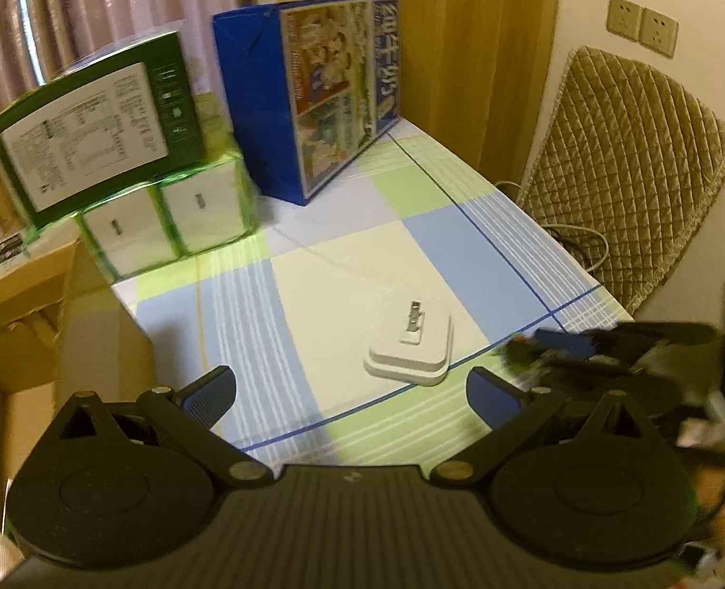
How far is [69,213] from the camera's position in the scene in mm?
245

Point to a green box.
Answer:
(96, 125)

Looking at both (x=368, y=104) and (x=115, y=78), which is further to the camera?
(x=368, y=104)

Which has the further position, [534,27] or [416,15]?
[534,27]

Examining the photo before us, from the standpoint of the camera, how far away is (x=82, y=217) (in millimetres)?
252

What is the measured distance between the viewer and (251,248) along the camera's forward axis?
0.352 m

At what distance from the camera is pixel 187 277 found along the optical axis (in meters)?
0.326

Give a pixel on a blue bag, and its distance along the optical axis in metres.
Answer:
(314, 96), 0.326 metres

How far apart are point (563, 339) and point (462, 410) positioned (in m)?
0.090

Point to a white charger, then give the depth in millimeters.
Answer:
(411, 352), 244 millimeters

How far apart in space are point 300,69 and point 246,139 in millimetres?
106

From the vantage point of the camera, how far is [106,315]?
192 mm

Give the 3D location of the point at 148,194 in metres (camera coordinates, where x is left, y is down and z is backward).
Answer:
(0.197, -0.091, -0.274)

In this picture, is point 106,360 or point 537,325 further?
point 537,325

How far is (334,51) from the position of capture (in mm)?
319

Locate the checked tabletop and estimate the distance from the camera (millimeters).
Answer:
[456, 248], 352 millimeters

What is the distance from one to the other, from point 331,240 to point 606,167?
2.088ft

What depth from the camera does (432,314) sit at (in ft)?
0.866

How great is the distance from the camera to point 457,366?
269 millimetres

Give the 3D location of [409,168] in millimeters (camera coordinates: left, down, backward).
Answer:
(-63, -168, -451)

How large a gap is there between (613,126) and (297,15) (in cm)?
65.3
